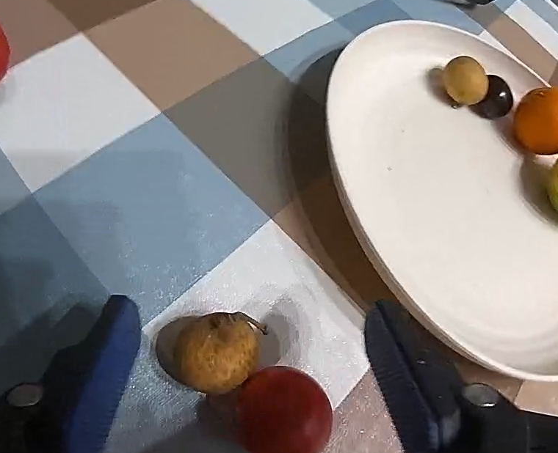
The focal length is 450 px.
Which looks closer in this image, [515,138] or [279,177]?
[279,177]

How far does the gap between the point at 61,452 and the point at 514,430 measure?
0.253 feet

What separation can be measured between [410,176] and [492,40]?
18.6 centimetres

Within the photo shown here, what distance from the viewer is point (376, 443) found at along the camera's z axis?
14.6 cm

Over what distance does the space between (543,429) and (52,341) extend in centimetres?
13.9

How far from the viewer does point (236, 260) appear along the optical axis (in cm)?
16.2

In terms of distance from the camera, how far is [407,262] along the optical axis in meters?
0.179

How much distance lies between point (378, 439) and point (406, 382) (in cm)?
7.5

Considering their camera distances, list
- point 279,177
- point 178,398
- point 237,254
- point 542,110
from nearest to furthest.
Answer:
point 178,398
point 237,254
point 279,177
point 542,110

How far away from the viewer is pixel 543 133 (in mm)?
216

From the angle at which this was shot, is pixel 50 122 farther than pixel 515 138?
No

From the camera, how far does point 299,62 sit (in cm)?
22.0

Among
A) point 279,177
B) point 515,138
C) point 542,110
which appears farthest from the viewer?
point 515,138

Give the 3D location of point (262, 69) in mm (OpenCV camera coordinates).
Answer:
(-8, -77, 211)

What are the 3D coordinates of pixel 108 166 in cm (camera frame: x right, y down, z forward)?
(-6.6, -2.3, 16.4)

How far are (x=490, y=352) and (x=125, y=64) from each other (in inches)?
7.95

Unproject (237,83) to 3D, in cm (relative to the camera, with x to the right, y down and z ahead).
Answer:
(-1.9, -6.7, 20.2)

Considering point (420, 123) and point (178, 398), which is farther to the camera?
point (420, 123)

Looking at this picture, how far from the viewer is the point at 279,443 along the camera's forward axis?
11.6cm

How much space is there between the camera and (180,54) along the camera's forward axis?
0.201 metres

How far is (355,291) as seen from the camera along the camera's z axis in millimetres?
171

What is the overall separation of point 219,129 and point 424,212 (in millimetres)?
97

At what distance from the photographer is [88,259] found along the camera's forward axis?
0.481 ft
